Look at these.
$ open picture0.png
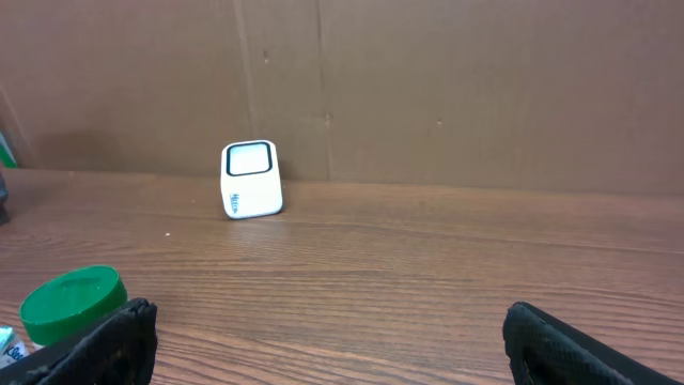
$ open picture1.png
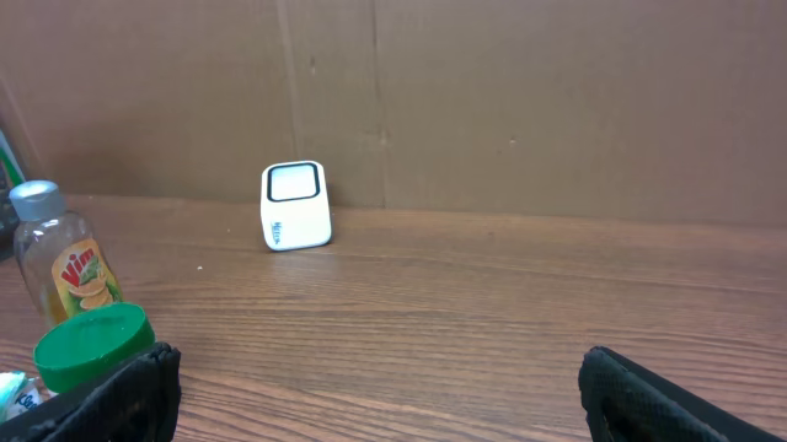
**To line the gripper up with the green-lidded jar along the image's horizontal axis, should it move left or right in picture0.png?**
left

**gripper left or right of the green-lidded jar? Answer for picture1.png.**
right

